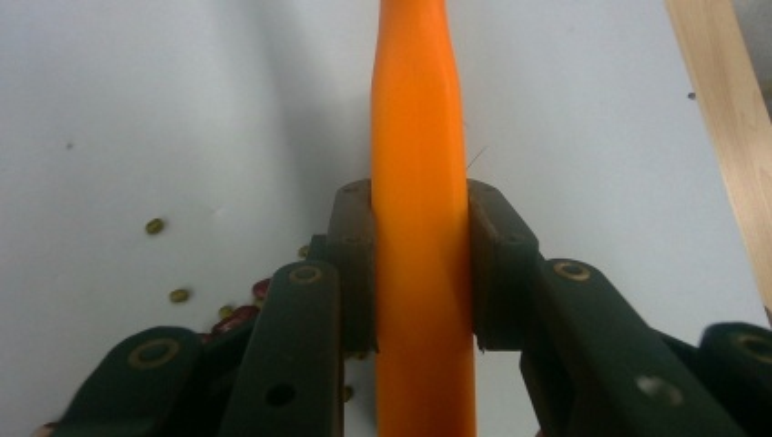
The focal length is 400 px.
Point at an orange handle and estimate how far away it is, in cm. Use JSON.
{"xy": [425, 361], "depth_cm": 8.4}
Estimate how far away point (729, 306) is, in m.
0.214
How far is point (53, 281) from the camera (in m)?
0.116
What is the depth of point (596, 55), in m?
0.204
